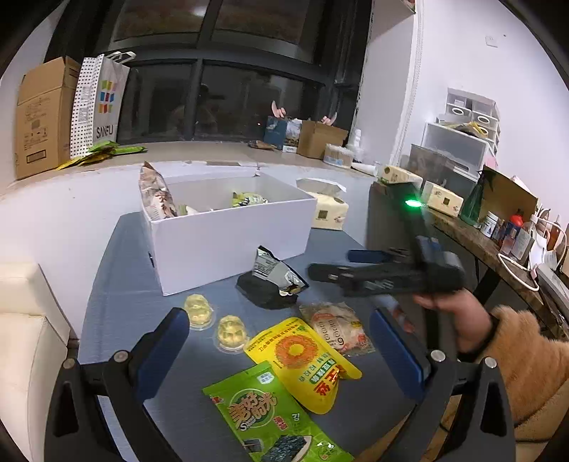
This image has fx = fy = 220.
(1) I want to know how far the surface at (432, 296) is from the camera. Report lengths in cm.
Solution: Looks like 16.2 cm.
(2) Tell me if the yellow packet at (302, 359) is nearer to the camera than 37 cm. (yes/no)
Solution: Yes.
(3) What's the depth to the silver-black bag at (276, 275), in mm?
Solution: Approximately 287 mm.
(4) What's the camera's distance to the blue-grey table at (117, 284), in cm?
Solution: Estimated at 27.0 cm.
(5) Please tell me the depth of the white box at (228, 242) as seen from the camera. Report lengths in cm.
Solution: It's about 30.5 cm away.
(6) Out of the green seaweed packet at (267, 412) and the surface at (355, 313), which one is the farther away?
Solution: The more distant is the surface at (355, 313).
